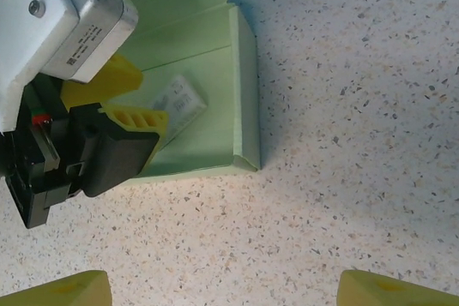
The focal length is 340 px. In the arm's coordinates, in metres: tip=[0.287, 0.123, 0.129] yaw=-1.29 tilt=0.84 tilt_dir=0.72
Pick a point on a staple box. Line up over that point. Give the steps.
Staple box: at (179, 99)
Going straight down, the gripper lands at: (311, 271)
Gap right in the picture ≈ -0.087 m
Gap up in the picture ≈ 0.126 m
Picture right, in the arm's axes = (cos(yaw), sin(yaw)) = (cos(-1.29), sin(-1.29)) = (0.277, -0.961)
Picture up, in the arm's axes = (-sin(yaw), cos(yaw)) = (0.961, 0.277)
Move = gap right × picture right + gap up × picture up = -0.087 × (0.277, -0.961) + 0.126 × (0.961, 0.277) = (0.097, 0.119) m
Target = tip + move = (0.287, 0.123) + (0.097, 0.119) = (0.384, 0.242) m
Length of the move = √(0.097² + 0.119²) = 0.154 m
Already lined up (within 0.02 m)? 0.154 ≥ 0.02, so no
